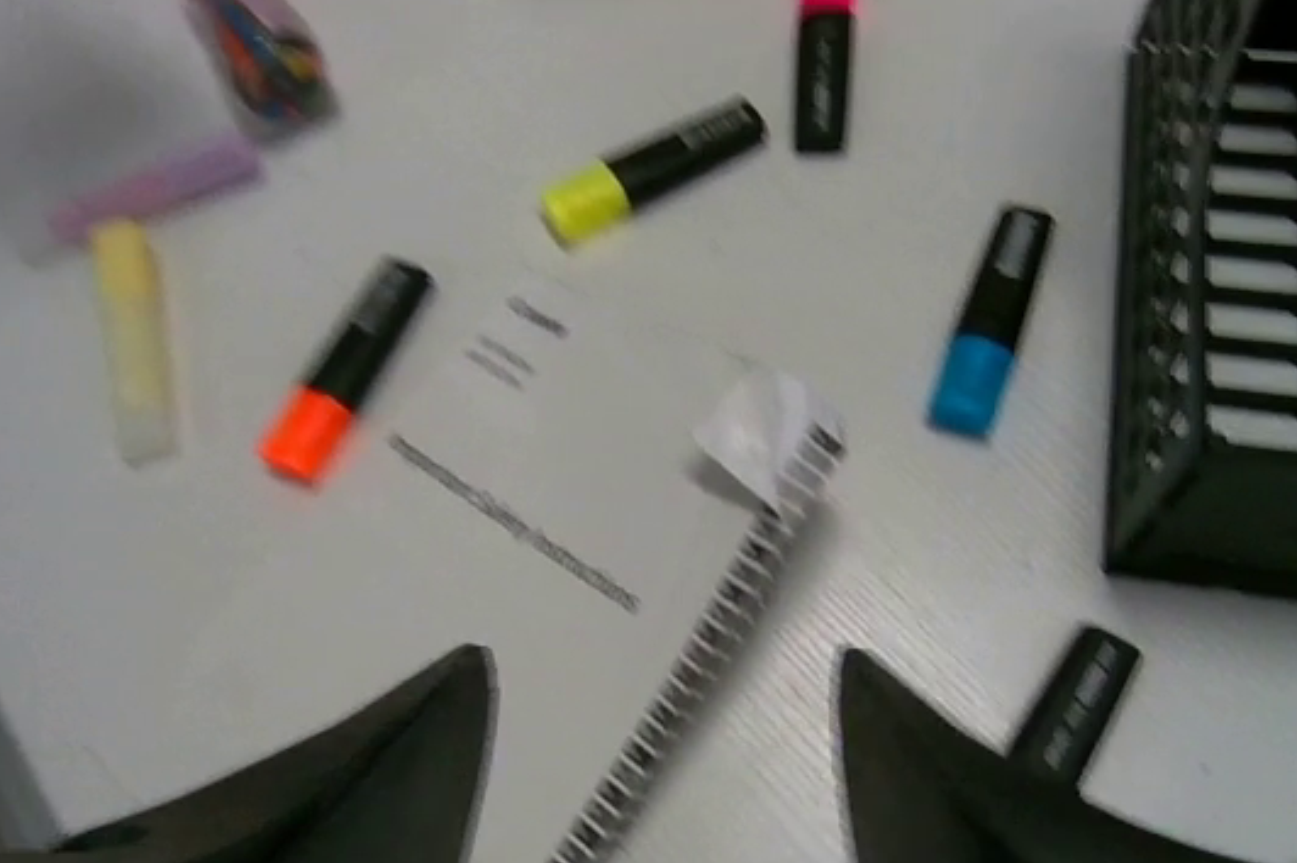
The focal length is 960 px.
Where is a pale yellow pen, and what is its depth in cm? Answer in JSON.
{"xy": [142, 379], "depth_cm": 40.3}
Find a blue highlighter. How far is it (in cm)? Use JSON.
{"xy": [981, 357], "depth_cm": 36.6}
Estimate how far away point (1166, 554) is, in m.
0.327
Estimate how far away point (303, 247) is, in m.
0.437
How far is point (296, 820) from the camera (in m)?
0.081
